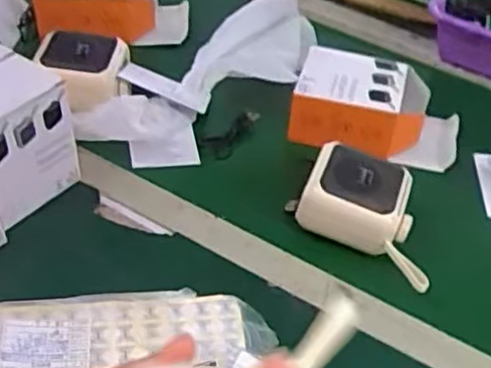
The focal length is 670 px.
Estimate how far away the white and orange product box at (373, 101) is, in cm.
73.5
